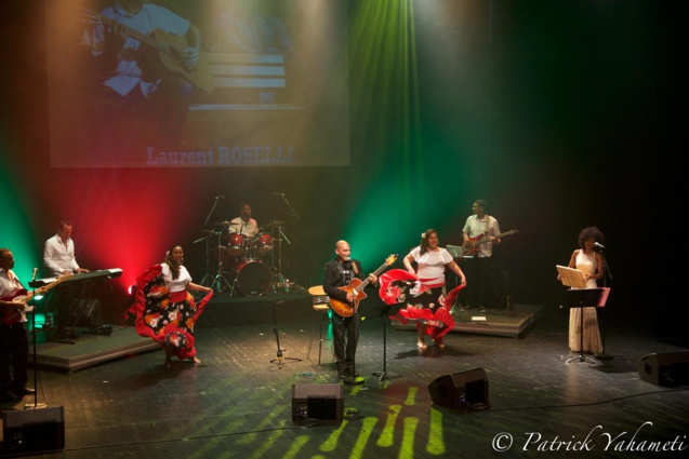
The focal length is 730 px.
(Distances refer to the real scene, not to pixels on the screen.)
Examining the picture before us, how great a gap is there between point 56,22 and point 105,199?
3.07 meters

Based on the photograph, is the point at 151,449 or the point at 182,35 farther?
the point at 182,35

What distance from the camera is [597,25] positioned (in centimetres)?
1284

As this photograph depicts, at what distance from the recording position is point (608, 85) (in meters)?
13.0

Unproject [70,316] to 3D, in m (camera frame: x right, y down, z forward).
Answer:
(-3.86, 1.24, 10.27)

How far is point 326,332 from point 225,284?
7.46 ft

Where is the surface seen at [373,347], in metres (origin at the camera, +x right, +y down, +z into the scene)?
(0.41, 1.64, 10.11)

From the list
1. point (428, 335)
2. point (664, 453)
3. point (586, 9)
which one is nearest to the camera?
point (664, 453)

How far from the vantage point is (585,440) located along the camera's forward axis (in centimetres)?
612

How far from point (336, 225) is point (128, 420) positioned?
773cm

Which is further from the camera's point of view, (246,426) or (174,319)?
(174,319)

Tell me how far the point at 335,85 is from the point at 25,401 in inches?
300

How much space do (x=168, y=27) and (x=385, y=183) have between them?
4.96 metres

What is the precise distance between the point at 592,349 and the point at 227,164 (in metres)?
6.73

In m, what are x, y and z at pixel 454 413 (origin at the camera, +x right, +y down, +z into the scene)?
(1.04, 1.73, 6.86)

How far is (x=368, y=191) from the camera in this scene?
1424cm

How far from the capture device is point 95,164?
11.9m

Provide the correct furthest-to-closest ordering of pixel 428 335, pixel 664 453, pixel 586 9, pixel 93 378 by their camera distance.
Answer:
pixel 586 9
pixel 428 335
pixel 93 378
pixel 664 453

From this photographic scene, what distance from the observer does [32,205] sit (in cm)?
1239

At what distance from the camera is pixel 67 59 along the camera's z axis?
11703 mm

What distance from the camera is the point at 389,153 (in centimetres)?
1413

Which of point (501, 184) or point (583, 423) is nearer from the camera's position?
point (583, 423)

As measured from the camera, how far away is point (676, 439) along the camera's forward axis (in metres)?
6.10
